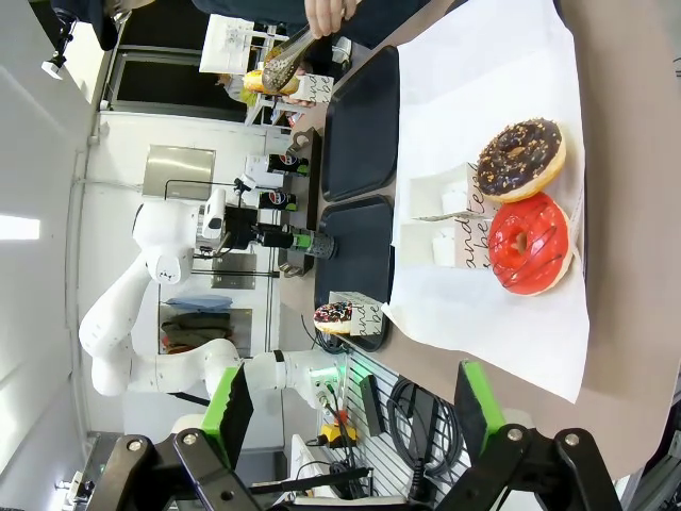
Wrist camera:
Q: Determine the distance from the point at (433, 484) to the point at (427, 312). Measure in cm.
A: 44.1
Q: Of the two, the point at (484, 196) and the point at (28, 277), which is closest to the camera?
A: point at (484, 196)
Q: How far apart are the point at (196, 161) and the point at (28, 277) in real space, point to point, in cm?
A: 182.0
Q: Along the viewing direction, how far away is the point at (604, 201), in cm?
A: 26.3
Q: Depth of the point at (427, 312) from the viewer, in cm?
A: 46.0
